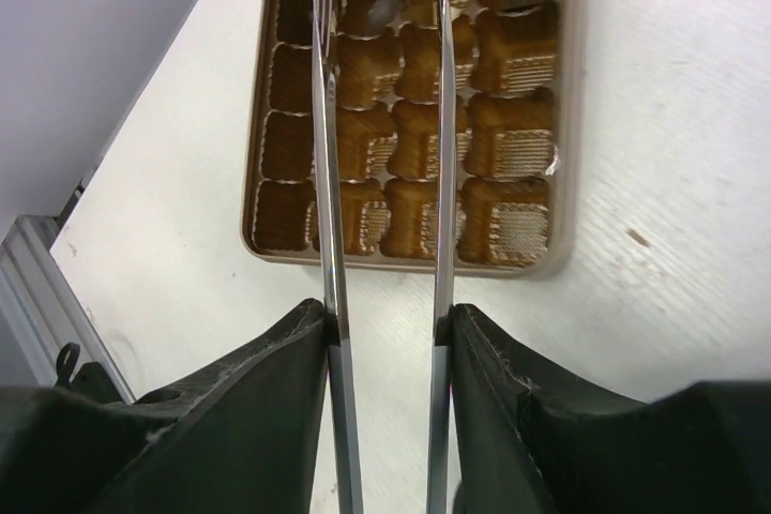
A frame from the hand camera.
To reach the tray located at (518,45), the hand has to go right.
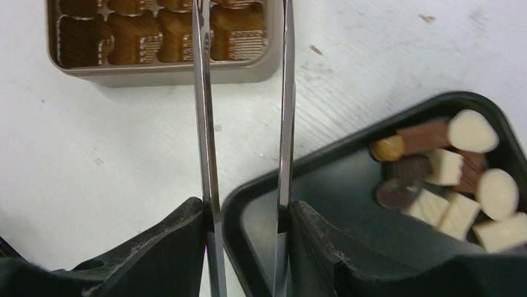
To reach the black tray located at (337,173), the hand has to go right.
